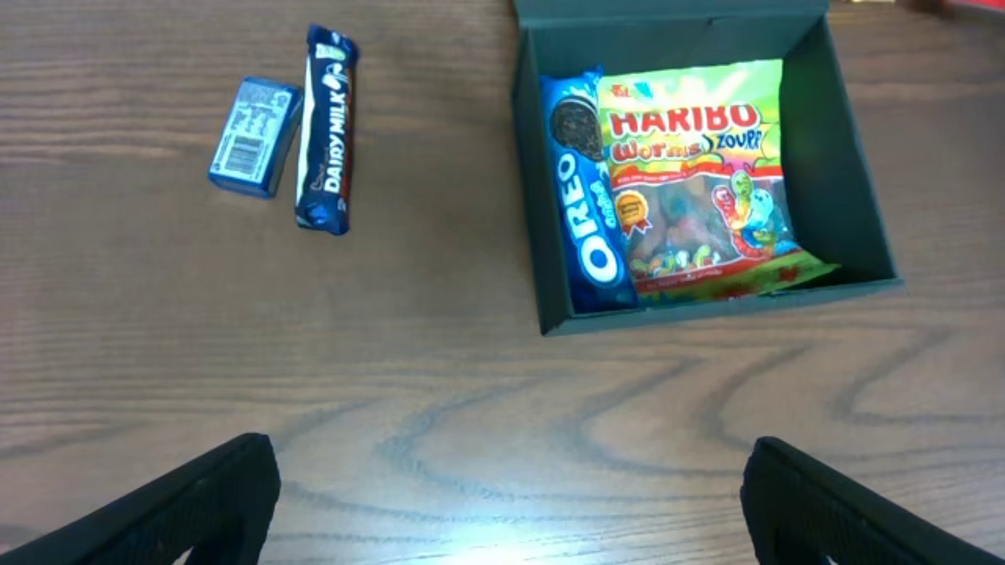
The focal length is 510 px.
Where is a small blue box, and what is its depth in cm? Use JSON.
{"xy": [256, 138], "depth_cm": 33.7}
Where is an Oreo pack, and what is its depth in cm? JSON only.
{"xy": [602, 287], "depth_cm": 31.2}
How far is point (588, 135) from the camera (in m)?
0.329
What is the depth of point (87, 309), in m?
0.329
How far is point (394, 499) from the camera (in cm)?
32.0
